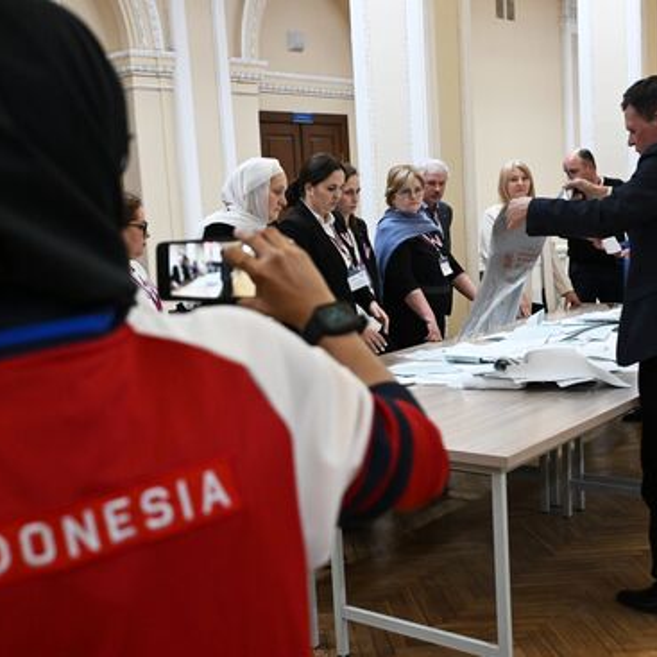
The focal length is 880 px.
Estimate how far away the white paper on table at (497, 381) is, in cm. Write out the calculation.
Endpoints: (460, 385), (525, 385)
Real size ≈ 17.9 cm
Apparent size = 525 - 460 = 65 px
Distance from the camera = focal length * real size / apparent size = 880 * 17.9 / 65 = 242.3 cm
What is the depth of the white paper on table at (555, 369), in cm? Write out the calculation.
Endpoints: (497, 374), (620, 374)
Real size ≈ 33.3 cm
Apparent size = 620 - 497 = 123 px
Distance from the camera = focal length * real size / apparent size = 880 * 33.3 / 123 = 238.2 cm
